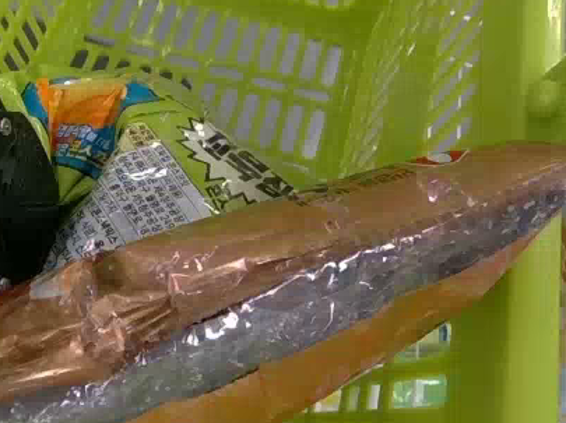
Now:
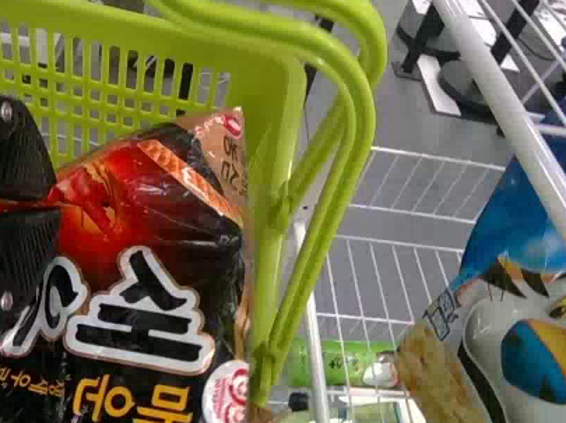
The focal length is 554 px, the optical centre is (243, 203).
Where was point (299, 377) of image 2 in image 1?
hidden
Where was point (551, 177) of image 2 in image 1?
out of view
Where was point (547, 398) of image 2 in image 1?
out of view
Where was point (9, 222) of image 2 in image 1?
on the gripper
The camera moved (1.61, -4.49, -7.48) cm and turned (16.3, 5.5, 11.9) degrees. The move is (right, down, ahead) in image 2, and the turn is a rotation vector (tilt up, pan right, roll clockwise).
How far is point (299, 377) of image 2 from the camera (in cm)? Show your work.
In image 1: hidden, so can't triangulate
Depth by eye ≈ 70.8 cm
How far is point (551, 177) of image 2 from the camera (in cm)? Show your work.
In image 1: out of view, so can't triangulate
Depth by eye ≈ 20.1 cm
